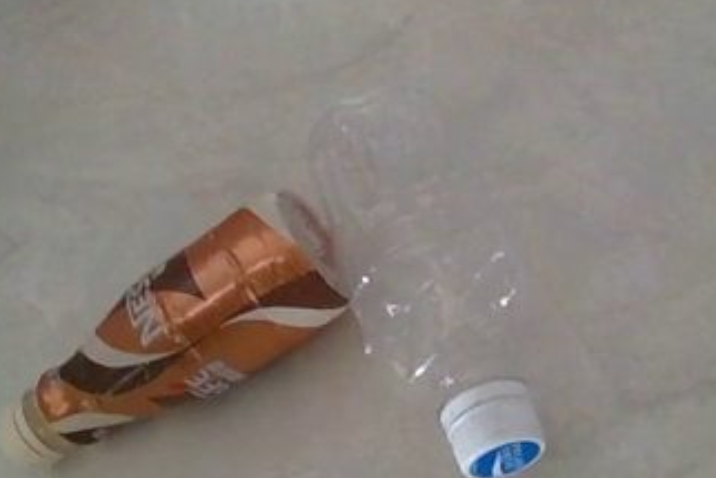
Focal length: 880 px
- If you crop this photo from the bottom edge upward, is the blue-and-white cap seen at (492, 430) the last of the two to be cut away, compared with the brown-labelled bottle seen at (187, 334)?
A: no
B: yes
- A
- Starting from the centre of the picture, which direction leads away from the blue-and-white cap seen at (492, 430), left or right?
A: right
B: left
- B
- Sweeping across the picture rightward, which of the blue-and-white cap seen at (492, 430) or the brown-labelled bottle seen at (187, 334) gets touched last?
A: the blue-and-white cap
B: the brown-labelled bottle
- A
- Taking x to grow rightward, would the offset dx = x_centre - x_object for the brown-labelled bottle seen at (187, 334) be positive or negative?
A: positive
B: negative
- A
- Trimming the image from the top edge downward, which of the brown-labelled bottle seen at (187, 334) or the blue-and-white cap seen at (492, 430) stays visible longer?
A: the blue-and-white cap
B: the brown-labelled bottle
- A
